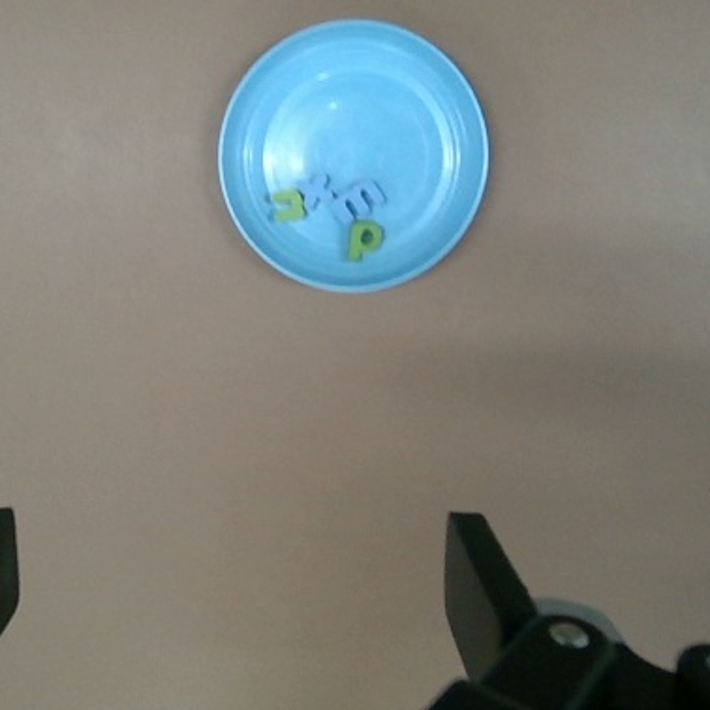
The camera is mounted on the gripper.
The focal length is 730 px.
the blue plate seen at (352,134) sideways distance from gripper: right: 7 centimeters
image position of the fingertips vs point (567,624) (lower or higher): higher
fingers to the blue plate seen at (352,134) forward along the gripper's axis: 41 centimeters
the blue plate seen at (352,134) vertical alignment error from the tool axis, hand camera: up: 14 centimeters
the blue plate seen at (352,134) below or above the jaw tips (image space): above
